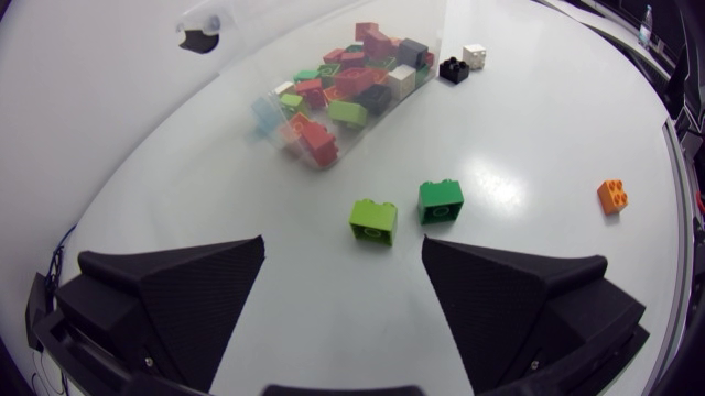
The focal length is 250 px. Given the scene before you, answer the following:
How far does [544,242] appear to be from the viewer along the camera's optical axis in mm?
158

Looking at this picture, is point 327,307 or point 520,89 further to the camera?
point 520,89

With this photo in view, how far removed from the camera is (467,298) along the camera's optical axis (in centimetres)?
6.4

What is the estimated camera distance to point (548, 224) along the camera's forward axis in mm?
165

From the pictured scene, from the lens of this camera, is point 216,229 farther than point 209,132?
No

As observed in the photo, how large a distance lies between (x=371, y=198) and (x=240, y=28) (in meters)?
0.17

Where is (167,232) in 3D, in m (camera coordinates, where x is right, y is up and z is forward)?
(-0.210, -0.064, 0.244)

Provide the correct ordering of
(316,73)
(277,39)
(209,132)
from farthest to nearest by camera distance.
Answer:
(209,132) → (316,73) → (277,39)

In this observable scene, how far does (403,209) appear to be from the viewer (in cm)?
20.7

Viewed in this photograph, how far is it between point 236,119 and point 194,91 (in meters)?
0.22

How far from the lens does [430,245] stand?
0.10m

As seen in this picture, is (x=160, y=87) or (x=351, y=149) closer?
(x=351, y=149)

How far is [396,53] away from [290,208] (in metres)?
0.18

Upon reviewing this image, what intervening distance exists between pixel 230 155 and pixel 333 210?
6.43 inches

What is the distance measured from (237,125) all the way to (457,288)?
1.107 ft

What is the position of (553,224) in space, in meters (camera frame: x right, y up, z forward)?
(0.191, -0.041, 0.163)

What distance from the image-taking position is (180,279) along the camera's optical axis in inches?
1.86

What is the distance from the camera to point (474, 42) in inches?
13.98

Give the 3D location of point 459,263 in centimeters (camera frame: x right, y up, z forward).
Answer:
(3.9, -2.8, 7.4)

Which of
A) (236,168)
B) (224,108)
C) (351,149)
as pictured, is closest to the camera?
(351,149)

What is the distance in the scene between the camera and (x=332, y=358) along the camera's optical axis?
0.15m

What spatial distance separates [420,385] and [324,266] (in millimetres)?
122

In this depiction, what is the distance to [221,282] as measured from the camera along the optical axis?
0.07 meters
